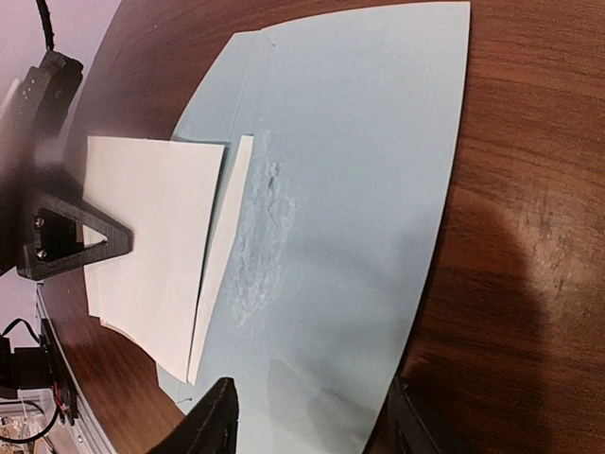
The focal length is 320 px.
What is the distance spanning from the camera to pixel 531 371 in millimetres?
71

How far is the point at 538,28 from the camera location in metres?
0.077

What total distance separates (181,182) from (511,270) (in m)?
0.154

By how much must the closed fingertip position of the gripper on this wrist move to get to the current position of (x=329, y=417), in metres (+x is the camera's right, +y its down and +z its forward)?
(0.007, 0.017, 0.012)

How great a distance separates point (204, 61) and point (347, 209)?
14.9 centimetres

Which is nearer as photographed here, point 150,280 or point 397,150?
point 397,150

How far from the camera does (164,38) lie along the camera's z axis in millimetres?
235

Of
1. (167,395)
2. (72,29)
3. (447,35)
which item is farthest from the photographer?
(72,29)

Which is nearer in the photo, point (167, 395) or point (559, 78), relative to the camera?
point (559, 78)

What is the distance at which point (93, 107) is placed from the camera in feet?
1.112

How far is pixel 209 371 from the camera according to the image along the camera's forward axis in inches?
5.57

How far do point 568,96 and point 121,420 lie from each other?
34.5cm

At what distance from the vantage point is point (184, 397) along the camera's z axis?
0.503 ft

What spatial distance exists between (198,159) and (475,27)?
14.1 cm

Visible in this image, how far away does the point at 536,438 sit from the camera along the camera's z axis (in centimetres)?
6.5

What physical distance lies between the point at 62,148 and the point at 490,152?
58.9cm

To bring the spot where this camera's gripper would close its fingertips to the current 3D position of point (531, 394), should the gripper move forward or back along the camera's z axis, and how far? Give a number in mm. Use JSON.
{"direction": "back", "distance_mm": 22}

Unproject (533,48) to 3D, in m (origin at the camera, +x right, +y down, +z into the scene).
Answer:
(0.077, -0.060, 0.079)

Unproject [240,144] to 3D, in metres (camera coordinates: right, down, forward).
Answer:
(-0.031, -0.038, 0.147)

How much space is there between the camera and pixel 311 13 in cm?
13.7

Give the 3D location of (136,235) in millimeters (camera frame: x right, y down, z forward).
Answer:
(-102, 6, 174)

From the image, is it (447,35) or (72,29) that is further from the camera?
(72,29)

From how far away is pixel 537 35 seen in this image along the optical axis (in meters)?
0.078

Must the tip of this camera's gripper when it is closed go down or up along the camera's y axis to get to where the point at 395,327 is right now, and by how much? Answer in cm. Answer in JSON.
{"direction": "up", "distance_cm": 2.2}

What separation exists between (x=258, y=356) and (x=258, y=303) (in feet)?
0.074

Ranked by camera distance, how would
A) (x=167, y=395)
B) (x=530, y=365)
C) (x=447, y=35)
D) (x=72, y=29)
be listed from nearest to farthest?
(x=530, y=365)
(x=447, y=35)
(x=167, y=395)
(x=72, y=29)

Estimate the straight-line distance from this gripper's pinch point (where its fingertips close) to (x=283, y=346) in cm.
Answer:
3.0
